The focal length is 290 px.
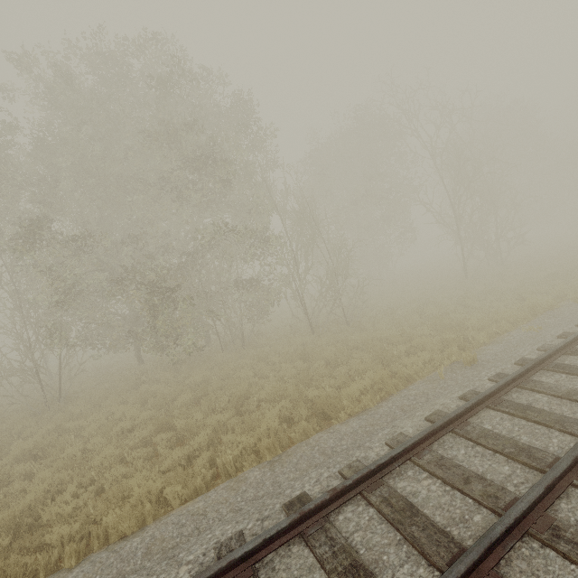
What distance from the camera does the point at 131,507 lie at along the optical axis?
17.1 ft

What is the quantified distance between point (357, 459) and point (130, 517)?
393 cm

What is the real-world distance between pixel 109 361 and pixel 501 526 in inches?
927

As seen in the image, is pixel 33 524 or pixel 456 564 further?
pixel 33 524

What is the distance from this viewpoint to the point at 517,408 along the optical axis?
500 cm

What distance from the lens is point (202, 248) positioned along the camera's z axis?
1458 cm

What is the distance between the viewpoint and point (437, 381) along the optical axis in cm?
700

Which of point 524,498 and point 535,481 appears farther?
point 535,481

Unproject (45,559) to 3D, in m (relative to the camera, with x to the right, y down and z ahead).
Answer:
(-3.94, 4.38, 4.68)

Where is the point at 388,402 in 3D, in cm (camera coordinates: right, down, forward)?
(230, 262, 667)

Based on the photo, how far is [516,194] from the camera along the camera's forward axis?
73.0 feet

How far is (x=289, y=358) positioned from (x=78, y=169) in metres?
13.2

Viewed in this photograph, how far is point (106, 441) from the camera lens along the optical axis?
27.9 ft

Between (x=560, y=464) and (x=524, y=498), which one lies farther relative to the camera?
(x=560, y=464)

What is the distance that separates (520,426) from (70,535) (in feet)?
26.5

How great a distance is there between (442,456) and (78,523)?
642 cm

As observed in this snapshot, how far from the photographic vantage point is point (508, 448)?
4191mm

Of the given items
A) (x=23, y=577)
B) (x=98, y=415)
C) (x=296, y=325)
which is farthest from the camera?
(x=296, y=325)

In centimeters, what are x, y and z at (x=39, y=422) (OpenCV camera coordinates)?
(-971, 518, 1124)

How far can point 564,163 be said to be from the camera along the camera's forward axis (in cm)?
2938

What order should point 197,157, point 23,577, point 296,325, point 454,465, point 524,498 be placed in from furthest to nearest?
1. point 296,325
2. point 197,157
3. point 23,577
4. point 454,465
5. point 524,498

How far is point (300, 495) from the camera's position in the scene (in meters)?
4.23
